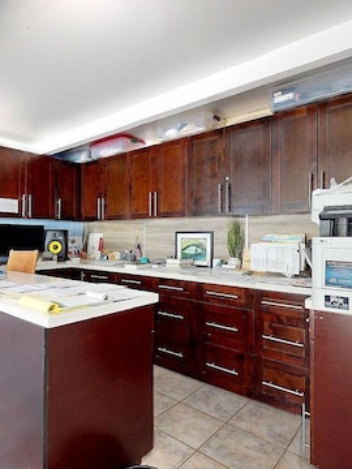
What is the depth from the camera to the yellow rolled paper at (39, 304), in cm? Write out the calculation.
Opposite edges: (17, 300), (61, 310)
True span across the line of sight: about 18.1 cm
Apparent span = sqrt((61 - 17)^2 + (310 - 300)^2) = 45 px
Focal length: about 310 px
Depth = focal length * true span / apparent span = 310 * 18.1 / 45 = 124.7 cm
